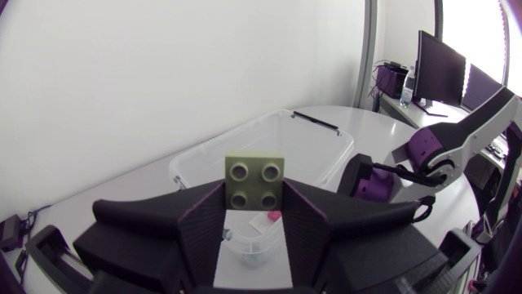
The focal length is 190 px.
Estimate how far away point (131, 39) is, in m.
0.360
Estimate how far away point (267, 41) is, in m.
0.637
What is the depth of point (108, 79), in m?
0.362
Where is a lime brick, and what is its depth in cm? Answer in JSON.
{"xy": [254, 181], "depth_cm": 9.7}
